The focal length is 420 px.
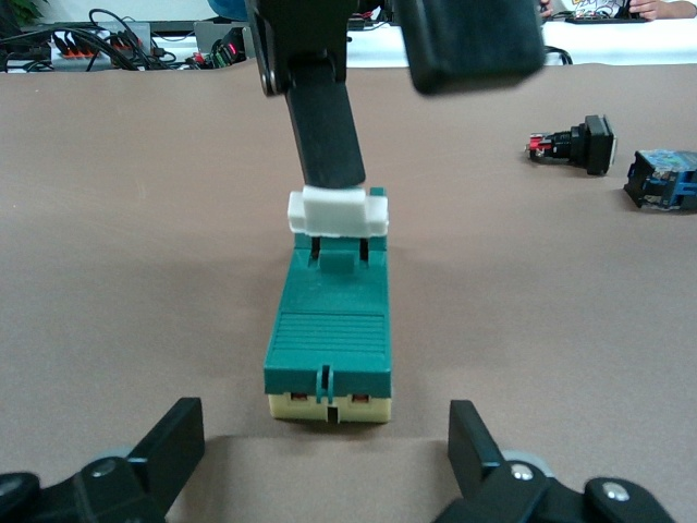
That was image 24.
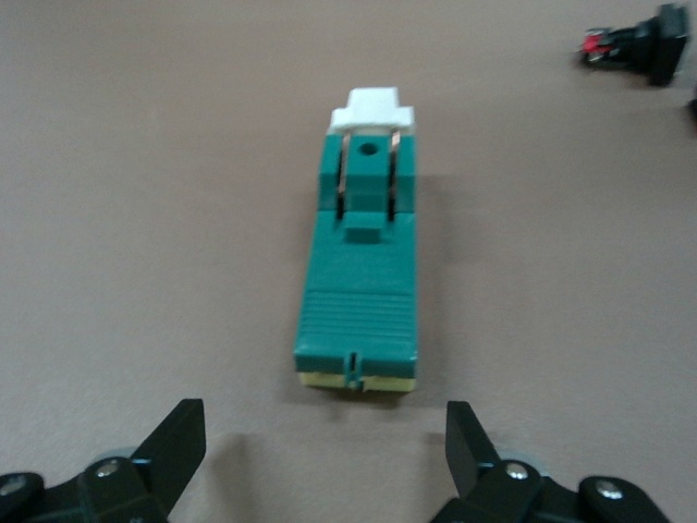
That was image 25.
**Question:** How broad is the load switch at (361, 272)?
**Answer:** My estimate is 4.3 centimetres.

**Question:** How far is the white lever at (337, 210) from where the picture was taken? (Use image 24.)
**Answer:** About 17.1 centimetres from the camera.

